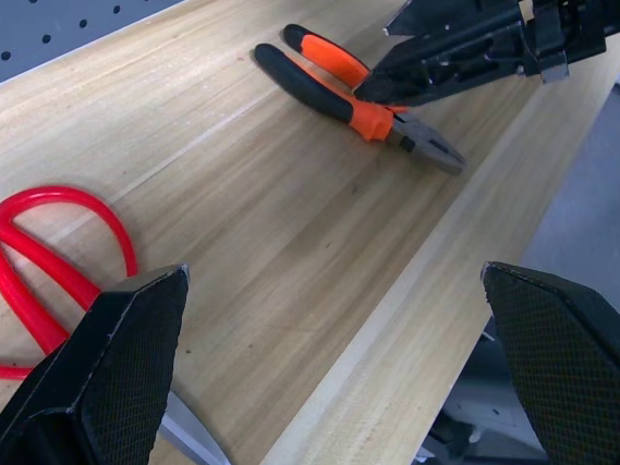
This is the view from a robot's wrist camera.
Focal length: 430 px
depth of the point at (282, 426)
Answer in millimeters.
204 mm from the camera.
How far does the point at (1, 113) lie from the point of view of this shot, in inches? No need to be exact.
Its depth is about 9 in.
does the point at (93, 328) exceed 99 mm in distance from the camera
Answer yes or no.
no
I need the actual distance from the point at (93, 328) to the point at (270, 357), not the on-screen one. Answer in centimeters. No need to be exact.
Around 16 cm.
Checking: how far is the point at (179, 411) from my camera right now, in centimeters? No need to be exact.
About 19 cm from the camera.
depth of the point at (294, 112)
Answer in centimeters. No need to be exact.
I'd say 30 cm.
